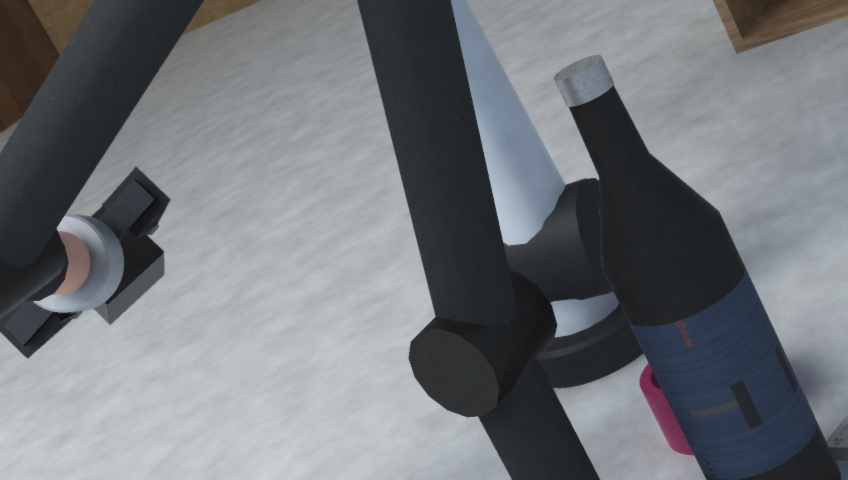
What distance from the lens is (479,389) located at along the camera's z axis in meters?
0.90

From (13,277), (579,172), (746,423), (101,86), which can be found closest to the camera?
(101,86)

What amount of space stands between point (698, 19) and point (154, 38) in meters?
1.42

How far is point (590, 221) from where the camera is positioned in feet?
4.09

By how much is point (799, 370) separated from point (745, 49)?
0.84m

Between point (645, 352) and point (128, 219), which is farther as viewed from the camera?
point (128, 219)

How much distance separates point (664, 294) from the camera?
90.5 centimetres

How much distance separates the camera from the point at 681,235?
899mm

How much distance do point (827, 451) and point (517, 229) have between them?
35.7cm

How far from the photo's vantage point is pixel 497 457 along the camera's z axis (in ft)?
4.01

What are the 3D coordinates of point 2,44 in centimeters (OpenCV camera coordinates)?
(-132.8, -61.6, 500.8)

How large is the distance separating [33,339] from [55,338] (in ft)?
3.96

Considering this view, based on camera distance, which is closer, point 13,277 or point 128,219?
point 13,277

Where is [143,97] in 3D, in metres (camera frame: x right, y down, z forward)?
(-0.719, -0.365, 4.074)

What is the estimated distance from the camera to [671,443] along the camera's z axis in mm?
1097

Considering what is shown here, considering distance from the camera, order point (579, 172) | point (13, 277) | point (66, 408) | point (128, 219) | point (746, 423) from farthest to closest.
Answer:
1. point (66, 408)
2. point (579, 172)
3. point (128, 219)
4. point (746, 423)
5. point (13, 277)

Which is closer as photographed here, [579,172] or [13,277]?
[13,277]

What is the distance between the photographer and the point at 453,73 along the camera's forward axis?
0.82 m

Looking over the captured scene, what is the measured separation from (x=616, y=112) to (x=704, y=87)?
96.5cm

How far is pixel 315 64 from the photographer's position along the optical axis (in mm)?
3266

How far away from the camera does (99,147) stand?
0.84m

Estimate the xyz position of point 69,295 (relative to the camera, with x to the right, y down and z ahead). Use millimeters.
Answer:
(-225, 35, 1011)

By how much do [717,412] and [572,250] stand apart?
1.044 feet
